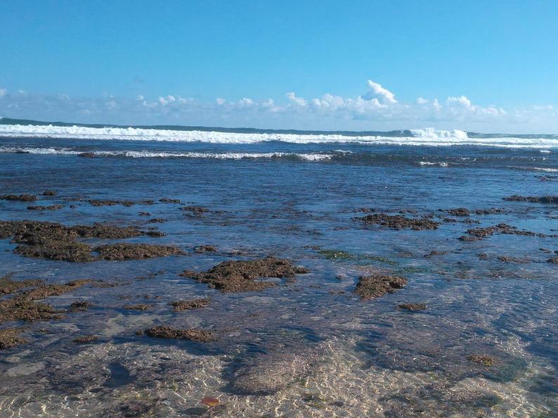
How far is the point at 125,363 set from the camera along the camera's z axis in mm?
6570

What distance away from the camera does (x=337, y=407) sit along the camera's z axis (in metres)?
5.53

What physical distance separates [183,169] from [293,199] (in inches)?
490

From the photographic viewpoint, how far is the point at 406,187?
2539 centimetres

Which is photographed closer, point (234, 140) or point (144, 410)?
point (144, 410)

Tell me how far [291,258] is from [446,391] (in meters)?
6.02

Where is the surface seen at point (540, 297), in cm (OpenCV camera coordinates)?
(447, 153, 881)

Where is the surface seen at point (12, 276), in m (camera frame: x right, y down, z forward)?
(-4.66, 1.19, 10.24)

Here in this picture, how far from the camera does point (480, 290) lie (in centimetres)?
924

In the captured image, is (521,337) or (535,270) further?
(535,270)

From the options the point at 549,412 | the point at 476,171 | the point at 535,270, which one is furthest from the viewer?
the point at 476,171

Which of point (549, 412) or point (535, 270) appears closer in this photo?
point (549, 412)

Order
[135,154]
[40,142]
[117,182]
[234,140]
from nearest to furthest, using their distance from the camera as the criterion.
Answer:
[117,182] < [135,154] < [40,142] < [234,140]

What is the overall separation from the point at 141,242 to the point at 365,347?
7.29 m

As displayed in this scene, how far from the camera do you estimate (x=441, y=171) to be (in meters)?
34.0

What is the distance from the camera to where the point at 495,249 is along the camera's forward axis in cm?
1240

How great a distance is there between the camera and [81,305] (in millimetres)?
8610

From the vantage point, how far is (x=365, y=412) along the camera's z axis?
540 centimetres

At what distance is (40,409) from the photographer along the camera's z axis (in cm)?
560

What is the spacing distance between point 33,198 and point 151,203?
12.8ft

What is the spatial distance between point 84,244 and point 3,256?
4.87 feet

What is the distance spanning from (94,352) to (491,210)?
49.2 ft

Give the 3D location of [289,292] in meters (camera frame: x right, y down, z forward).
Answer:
(0.20, 1.43, 9.27)
